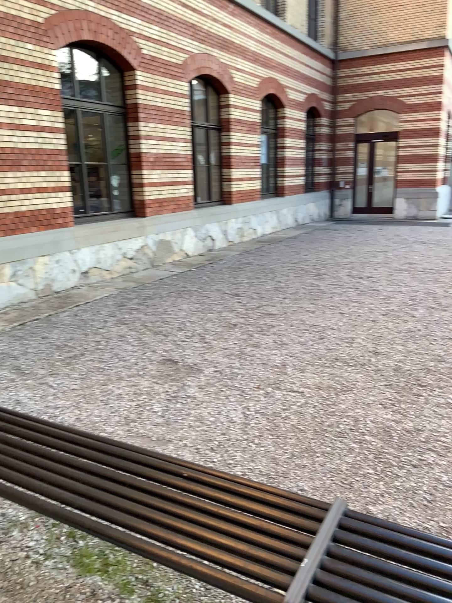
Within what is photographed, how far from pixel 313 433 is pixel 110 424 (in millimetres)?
1359

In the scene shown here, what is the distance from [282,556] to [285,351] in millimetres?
3150

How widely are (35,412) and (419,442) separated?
2.59m

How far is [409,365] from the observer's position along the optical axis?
422cm

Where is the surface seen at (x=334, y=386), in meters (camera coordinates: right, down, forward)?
(0.85, 0.71, 3.90)

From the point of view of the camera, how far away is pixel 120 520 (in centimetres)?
170

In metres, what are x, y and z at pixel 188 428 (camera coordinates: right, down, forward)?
(-0.24, 0.89, 3.33)

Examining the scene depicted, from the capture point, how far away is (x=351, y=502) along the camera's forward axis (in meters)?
2.54

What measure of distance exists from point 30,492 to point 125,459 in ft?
1.26

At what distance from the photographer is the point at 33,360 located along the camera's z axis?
4543 mm

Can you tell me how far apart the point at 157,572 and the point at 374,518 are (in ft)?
3.20

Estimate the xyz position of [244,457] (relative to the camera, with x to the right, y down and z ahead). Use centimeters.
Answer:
(12, 96, 297)

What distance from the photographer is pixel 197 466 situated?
2043 mm

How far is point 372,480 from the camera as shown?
2703 millimetres

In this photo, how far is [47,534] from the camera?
2354mm

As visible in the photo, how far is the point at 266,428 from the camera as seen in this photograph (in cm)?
330

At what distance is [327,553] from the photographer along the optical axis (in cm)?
157
